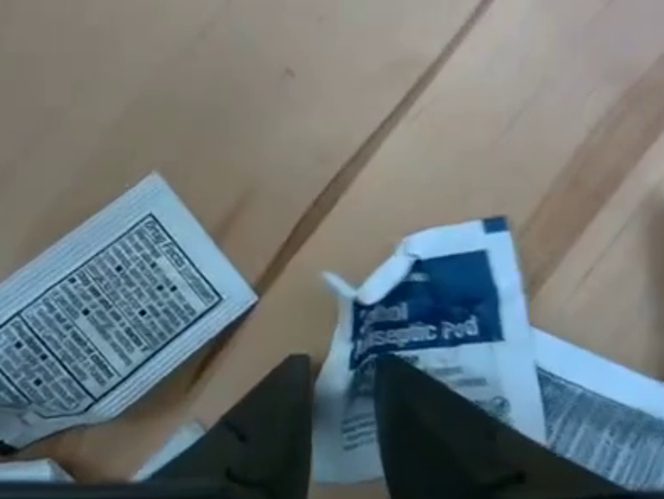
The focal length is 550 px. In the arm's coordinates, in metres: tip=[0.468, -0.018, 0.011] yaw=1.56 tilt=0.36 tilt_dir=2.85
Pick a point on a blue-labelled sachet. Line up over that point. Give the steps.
Blue-labelled sachet: at (430, 358)
Spot straight below the gripper: (341, 375)
Error right in the image ≈ 0.017 m
Error up in the image ≈ 0.004 m
Image right, in the arm's axes = (cos(yaw), sin(yaw)) = (cos(1.56), sin(1.56)) = (0.011, 1.000)
Image up, in the arm's axes = (-sin(yaw), cos(yaw)) = (-1.000, 0.011)
Move = error right * image right + error up * image up = 0.017 * (0.011, 1.000) + 0.004 * (-1.000, 0.011) = (-0.004, 0.017) m
Target = tip + move = (0.468, -0.018) + (-0.004, 0.017) = (0.464, -0.001) m
Distance to move = sqrt((-0.004)^2 + 0.017^2) = 0.017 m
Already lined up (within 0.02 m)? 0.017 < 0.02, so yes
